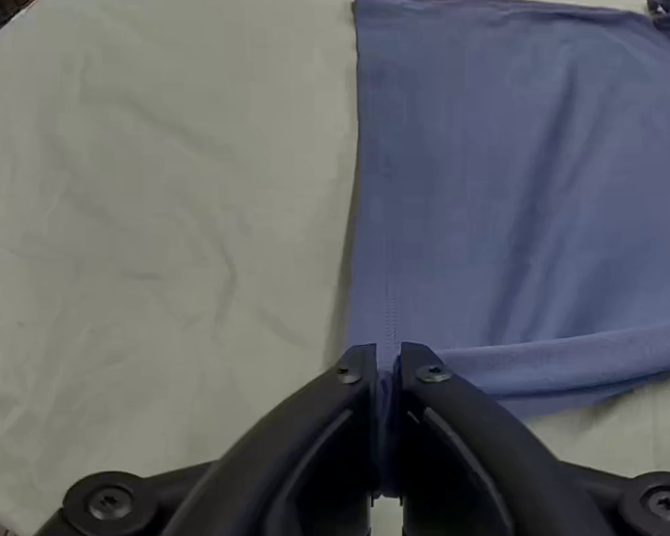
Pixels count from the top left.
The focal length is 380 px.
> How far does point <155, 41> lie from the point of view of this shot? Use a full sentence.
By my estimate, point <155, 41> is 36.7 cm from the camera.
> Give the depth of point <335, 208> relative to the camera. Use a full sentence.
The distance from the camera to point <335, 208> is 24.0 cm.
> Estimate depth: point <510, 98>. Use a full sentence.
Seen from the camera, point <510, 98> lies at a depth of 24.4 cm.
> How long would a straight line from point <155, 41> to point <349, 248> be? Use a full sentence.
The straight-line distance between point <155, 41> and point <349, 248> is 36.1 cm.
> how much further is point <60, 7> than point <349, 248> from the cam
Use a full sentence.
Along the optical axis, point <60, 7> is offset behind point <349, 248> by 27.4 cm.
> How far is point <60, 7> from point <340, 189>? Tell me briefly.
Straight-line distance, point <60, 7> to point <340, 189>: 73.2 cm.
